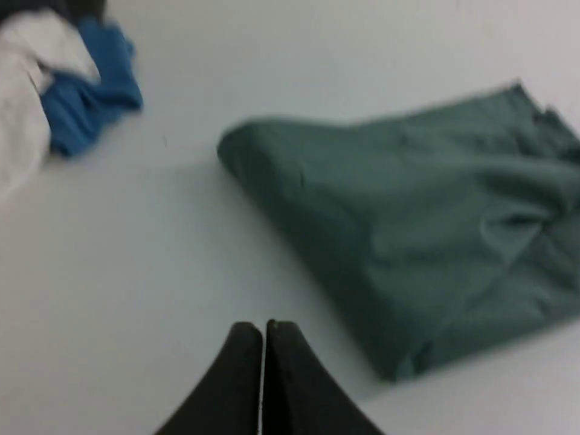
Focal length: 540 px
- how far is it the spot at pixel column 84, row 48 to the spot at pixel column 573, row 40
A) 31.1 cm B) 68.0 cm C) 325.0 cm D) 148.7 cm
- B) 68.0 cm
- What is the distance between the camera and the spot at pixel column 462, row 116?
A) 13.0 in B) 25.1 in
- B) 25.1 in
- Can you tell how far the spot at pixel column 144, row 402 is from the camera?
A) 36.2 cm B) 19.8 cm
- A) 36.2 cm
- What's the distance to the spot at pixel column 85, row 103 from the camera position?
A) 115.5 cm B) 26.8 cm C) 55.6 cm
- C) 55.6 cm
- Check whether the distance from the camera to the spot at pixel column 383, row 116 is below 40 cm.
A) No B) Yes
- A) No
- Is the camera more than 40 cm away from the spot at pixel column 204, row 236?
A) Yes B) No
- A) Yes
